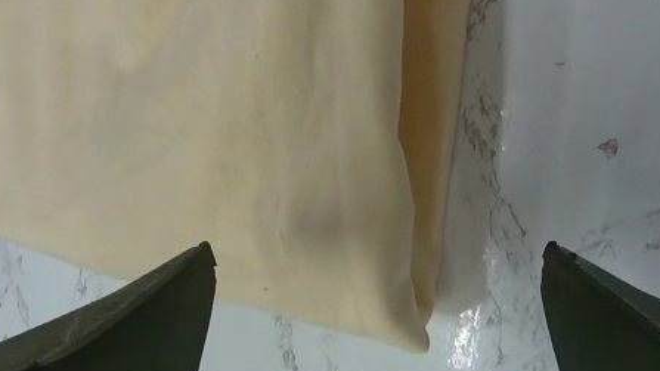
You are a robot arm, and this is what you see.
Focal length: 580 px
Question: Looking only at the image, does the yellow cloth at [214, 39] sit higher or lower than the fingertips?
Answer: Higher.

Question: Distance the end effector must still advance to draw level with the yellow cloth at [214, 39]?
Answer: 0.066 meters.

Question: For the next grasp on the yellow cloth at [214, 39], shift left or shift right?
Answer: Left.

